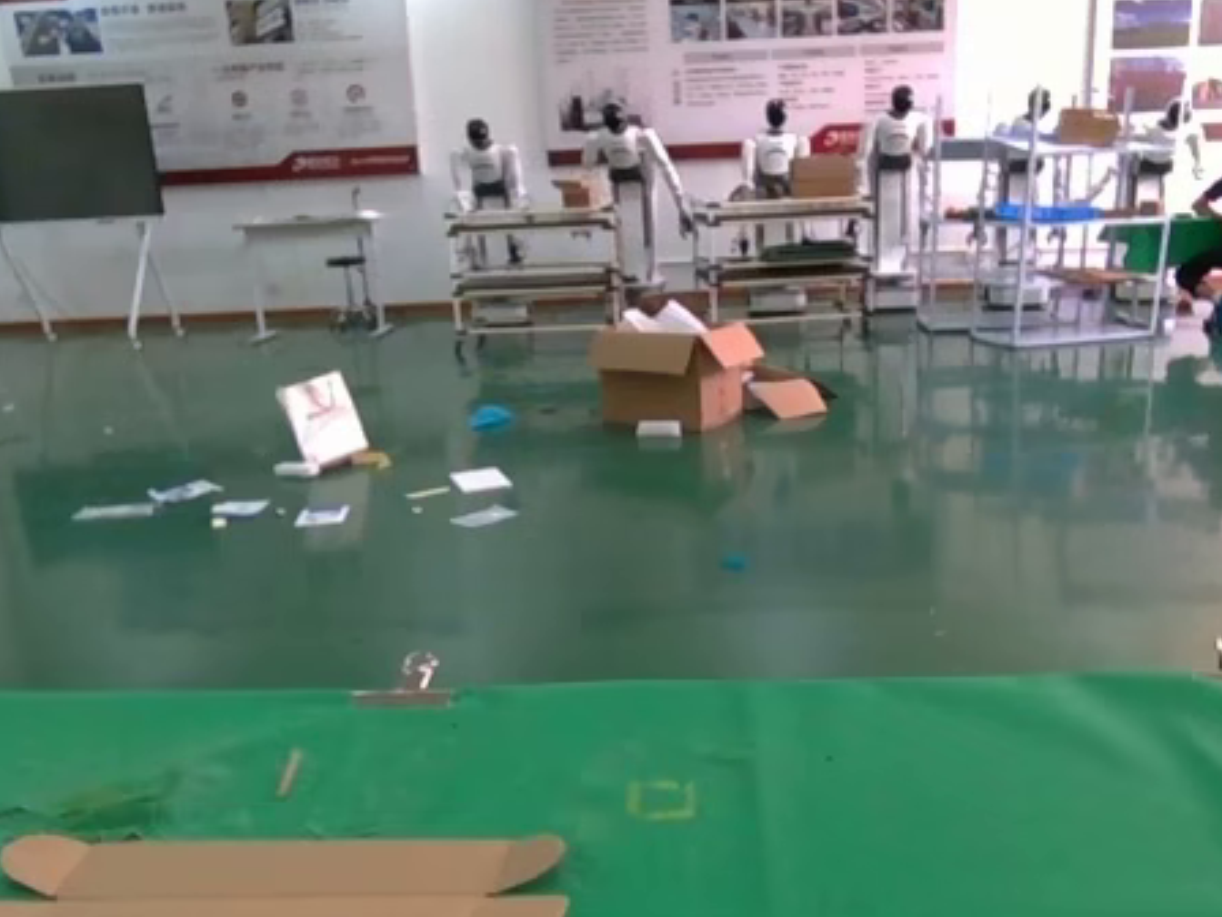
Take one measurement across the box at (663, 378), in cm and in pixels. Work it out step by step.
Physical span ≈ 57.4 cm
Endpoints: (602, 380), (741, 377)
Apparent span = sqrt((741 - 602)^2 + (380 - 377)^2) = 139 px
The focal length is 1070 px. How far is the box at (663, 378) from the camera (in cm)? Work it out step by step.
Distance = focal length * physical span / apparent span = 1070 * 57.4 / 139 = 441.9 cm
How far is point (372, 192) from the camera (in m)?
6.964
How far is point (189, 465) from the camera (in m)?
4.265
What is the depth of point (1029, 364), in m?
5.776
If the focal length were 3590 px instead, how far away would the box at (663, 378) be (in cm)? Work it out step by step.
Distance = focal length * physical span / apparent span = 3590 * 57.4 / 139 = 1482.5 cm
